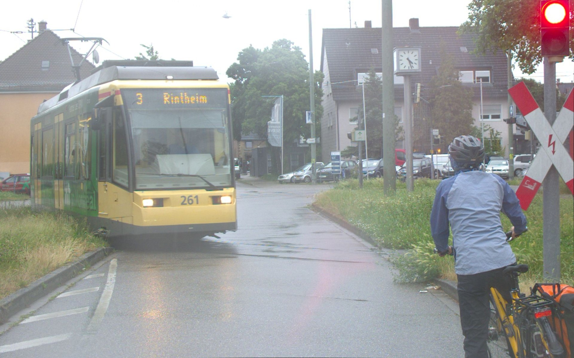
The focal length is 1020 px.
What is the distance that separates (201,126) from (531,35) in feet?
71.6

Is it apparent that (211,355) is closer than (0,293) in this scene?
Yes

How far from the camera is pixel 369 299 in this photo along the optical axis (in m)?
11.2

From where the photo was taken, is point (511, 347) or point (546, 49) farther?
point (546, 49)

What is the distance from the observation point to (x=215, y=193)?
1750 centimetres

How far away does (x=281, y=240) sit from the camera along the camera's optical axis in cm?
1958

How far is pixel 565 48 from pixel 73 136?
32.0 metres

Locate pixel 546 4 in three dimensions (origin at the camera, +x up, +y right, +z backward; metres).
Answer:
(5.56, 8.56, -33.51)

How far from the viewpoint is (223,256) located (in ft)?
54.9

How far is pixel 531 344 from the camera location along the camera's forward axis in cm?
549

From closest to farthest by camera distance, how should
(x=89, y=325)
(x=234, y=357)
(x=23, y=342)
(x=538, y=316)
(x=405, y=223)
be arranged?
(x=538, y=316) < (x=234, y=357) < (x=23, y=342) < (x=89, y=325) < (x=405, y=223)

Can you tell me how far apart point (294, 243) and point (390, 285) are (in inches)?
260

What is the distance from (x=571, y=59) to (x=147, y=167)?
27.5m

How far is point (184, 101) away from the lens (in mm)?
18062

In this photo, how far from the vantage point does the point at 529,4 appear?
3277cm

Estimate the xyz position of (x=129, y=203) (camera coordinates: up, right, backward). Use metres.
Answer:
(-0.49, -2.66, -17.49)

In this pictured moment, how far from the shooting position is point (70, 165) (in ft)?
29.4

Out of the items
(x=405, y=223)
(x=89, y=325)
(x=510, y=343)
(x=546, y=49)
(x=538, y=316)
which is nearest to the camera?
(x=538, y=316)

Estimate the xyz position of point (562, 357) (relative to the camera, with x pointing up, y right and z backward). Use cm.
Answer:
(-96, 146, -540)

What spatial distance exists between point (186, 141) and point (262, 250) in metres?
2.53

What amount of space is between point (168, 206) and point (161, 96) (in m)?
2.02

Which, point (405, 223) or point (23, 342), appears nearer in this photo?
point (23, 342)

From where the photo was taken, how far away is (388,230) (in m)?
18.5
